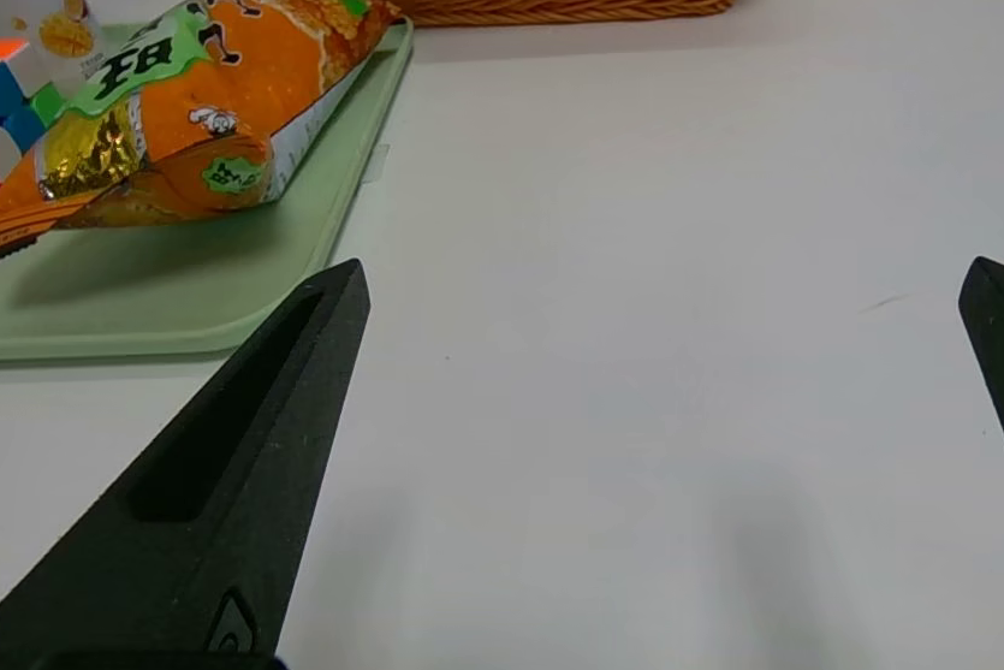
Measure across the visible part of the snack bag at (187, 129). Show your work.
Physical span ≈ 8.0 cm
Endpoints: (163, 16), (207, 218)
Apparent span = √((207 - 163)² + (218 - 16)²) = 207 px
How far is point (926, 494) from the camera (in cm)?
20.4
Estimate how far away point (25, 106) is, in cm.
32.6
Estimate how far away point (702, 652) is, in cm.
17.8
